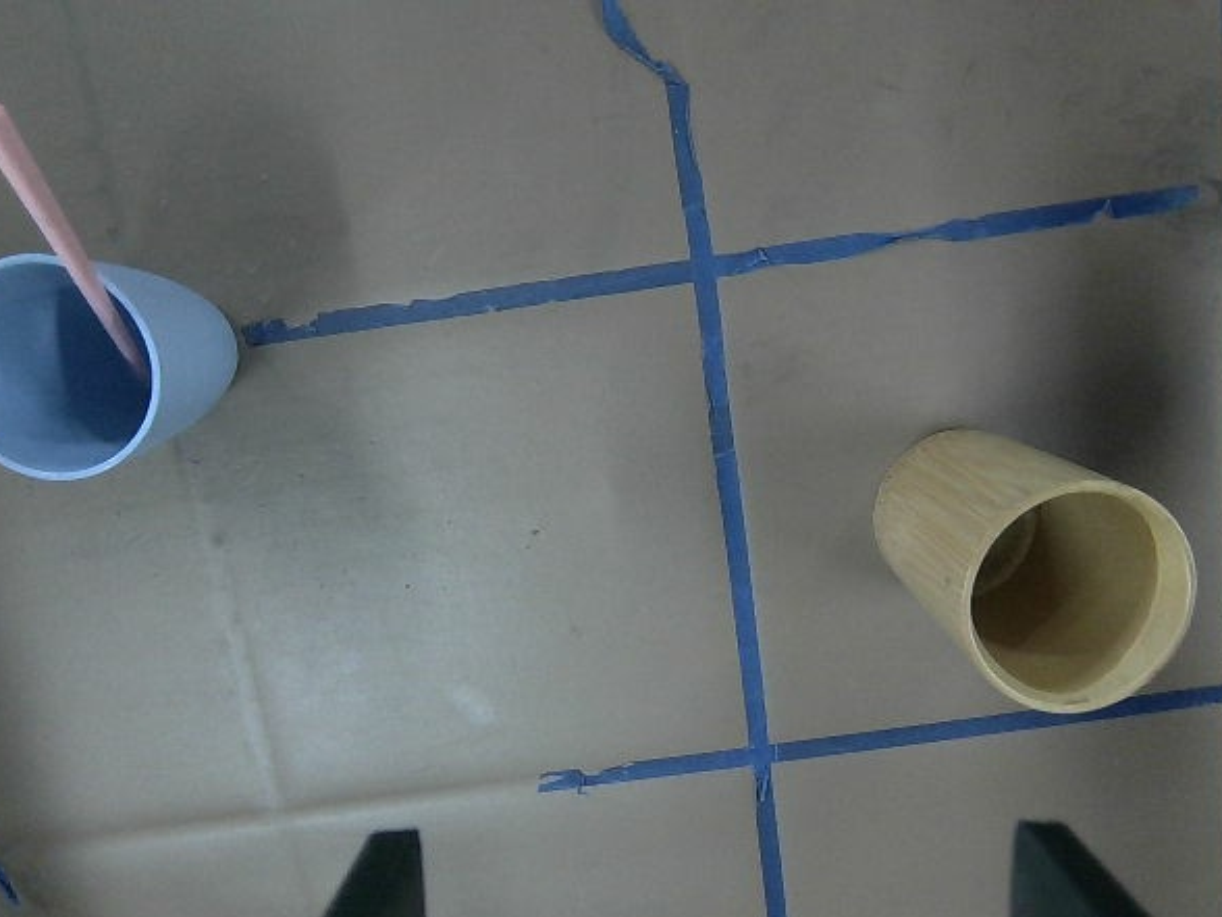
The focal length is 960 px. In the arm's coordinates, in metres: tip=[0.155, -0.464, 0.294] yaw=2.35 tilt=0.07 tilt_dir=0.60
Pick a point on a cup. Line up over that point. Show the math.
Cup: pixel (1044, 562)
Where the gripper would land: (674, 521)
Error right in the image ≈ 0.163 m
Error up in the image ≈ -0.016 m
Image right, in the arm's axes = (cos(yaw), sin(yaw)) = (cos(2.35), sin(2.35)) = (-0.703, 0.711)
Image up, in the arm's axes = (-sin(yaw), cos(yaw)) = (-0.711, -0.703)
Move = error right × image right + error up × image up = 0.163 × (-0.703, 0.711) + (-0.016) × (-0.711, -0.703) = (-0.103, 0.127) m
Target = tip + move = (0.155, -0.464) + (-0.103, 0.127) = (0.052, -0.337) m
Distance to move = √((-0.103)² + 0.127²) = 0.164 m
Already lined up (within 0.02 m)? 0.164 ≥ 0.02, so no
